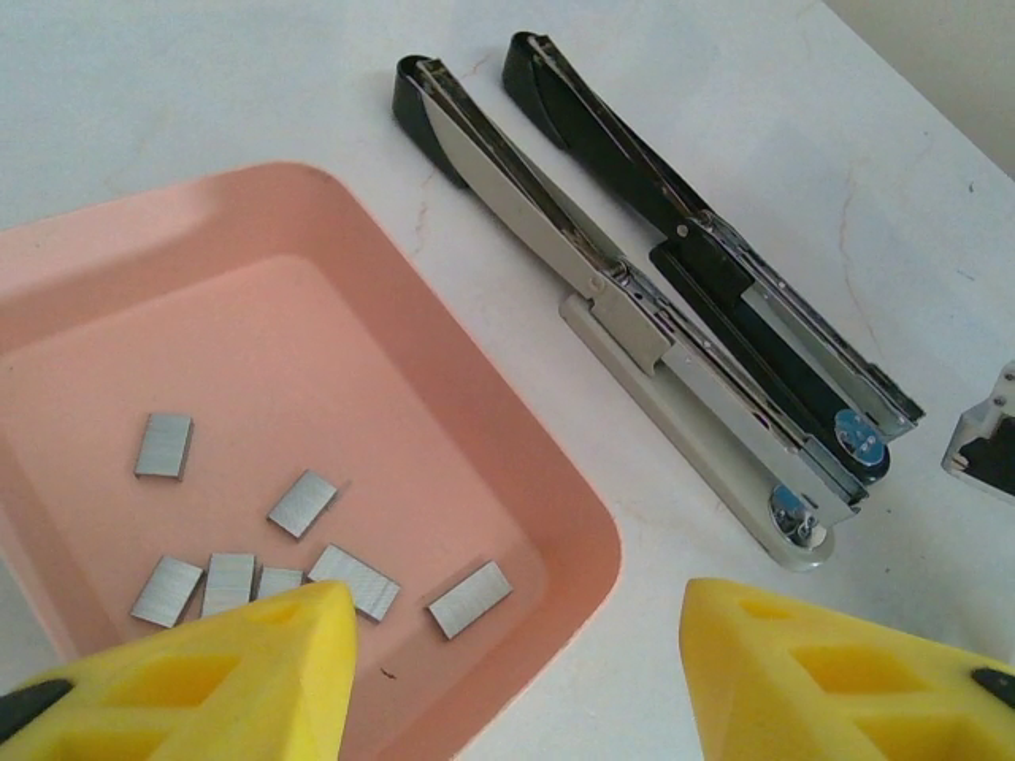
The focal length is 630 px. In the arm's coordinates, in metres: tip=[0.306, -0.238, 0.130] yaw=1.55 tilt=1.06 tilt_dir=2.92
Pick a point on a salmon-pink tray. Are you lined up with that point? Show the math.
Salmon-pink tray: at (522, 474)
Spot straight below the gripper: (392, 694)
Offset right in the picture ≈ 0.034 m
Offset up in the picture ≈ 0.065 m
Picture right, in the arm's axes = (cos(yaw), sin(yaw)) = (cos(1.55), sin(1.55)) = (0.021, 1.000)
Picture up, in the arm's axes = (-sin(yaw), cos(yaw)) = (-1.000, 0.021)
Move = offset right × picture right + offset up × picture up = 0.034 × (0.021, 1.000) + 0.065 × (-1.000, 0.021) = (-0.064, 0.035) m
Goal = tip + move = (0.306, -0.238) + (-0.064, 0.035) = (0.242, -0.203) m
Distance to move = √((-0.064)² + 0.035²) = 0.073 m
Lined up (within 0.02 m)? 0.073 ≥ 0.02, so no
